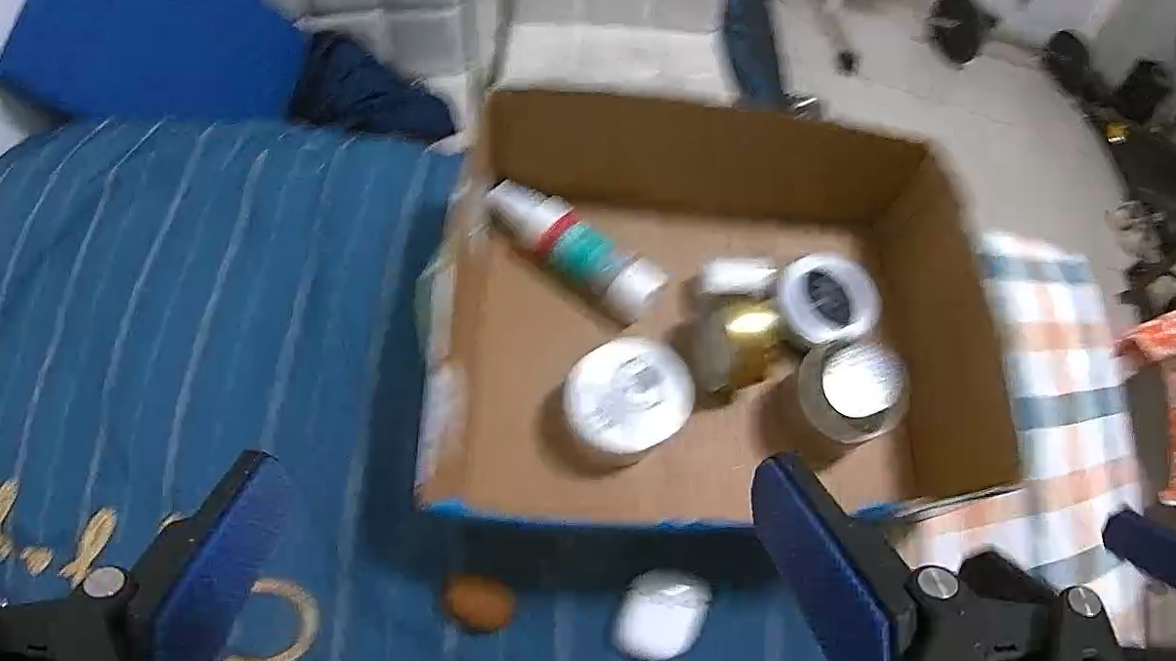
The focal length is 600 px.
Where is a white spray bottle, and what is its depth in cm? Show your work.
Pixel: (576, 252)
Endpoints: (551, 273), (586, 223)
Size in pixels = √((586 - 551)² + (273 - 223)²) = 61 px
Physical size ≈ 4.1 cm
Depth = focal length × physical size / size in pixels = 600 × 4.1 / 61 = 40.3 cm
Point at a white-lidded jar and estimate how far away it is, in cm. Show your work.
Pixel: (627, 400)
Endpoints: (600, 346), (653, 447)
Size in pixels = √((653 - 600)² + (447 - 346)²) = 114 px
Physical size ≈ 6.5 cm
Depth = focal length × physical size / size in pixels = 600 × 6.5 / 114 = 34.2 cm
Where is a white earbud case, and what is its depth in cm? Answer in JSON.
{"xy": [659, 615], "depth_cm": 29.4}
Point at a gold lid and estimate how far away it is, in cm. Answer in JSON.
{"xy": [742, 345], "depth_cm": 32.8}
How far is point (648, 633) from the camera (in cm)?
28.9
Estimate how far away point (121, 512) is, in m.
0.31
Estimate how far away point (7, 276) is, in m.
0.35
